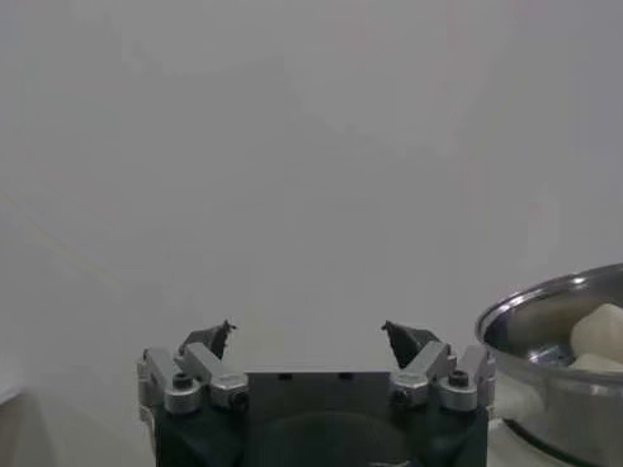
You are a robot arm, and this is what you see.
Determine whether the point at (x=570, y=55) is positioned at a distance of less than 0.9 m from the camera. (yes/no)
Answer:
yes
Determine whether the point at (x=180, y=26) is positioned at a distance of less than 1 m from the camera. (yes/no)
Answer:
yes
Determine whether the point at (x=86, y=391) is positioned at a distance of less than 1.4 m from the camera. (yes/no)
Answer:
yes
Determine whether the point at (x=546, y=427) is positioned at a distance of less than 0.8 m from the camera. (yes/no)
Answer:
yes
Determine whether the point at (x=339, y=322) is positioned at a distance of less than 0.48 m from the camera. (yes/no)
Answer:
no
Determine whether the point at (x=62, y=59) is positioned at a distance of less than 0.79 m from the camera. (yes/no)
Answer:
yes
